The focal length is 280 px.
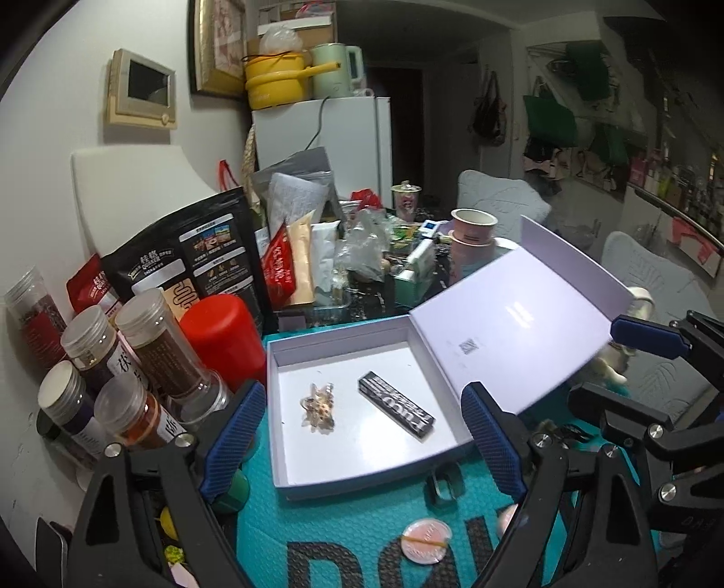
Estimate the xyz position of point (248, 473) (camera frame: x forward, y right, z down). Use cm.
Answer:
(28.6, -14.2, 21.3)

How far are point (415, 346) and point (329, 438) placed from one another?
0.191m

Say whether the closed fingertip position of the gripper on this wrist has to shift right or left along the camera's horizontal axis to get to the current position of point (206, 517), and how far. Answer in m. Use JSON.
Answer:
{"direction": "left", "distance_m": 0.035}

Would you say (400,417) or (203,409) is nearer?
(203,409)

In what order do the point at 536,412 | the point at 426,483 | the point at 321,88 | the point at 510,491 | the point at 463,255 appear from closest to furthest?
1. the point at 510,491
2. the point at 426,483
3. the point at 536,412
4. the point at 463,255
5. the point at 321,88

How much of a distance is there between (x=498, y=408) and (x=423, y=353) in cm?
31.1

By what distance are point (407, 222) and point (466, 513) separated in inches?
31.51

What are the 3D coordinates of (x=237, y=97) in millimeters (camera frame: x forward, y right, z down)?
(743, -460, -780)

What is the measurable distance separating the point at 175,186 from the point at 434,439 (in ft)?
2.085

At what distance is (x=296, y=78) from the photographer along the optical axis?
71.8 cm

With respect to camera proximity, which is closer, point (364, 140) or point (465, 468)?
point (465, 468)

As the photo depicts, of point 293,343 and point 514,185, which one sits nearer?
point 293,343

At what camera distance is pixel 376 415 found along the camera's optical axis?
352 mm

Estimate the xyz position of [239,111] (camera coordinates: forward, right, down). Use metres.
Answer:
(0.839, -0.487, -0.785)

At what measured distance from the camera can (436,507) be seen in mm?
244

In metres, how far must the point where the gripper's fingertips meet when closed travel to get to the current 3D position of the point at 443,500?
0.206

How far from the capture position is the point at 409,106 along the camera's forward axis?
9.665 feet

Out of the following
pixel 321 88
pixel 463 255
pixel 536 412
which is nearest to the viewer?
pixel 536 412

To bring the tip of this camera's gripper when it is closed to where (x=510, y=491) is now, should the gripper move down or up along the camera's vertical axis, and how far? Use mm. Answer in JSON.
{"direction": "down", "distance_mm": 19}

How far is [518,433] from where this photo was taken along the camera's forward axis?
2.85 inches

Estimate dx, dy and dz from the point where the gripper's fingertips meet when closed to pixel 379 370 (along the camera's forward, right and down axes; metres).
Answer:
(0.283, 0.029, 0.063)

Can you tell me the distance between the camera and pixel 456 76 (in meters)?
2.066

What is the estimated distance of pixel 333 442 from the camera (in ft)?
1.058

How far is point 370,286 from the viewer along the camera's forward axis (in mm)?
619

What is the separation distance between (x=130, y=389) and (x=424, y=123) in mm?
3998

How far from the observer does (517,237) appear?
64.8 centimetres

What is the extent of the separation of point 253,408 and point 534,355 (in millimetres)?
308
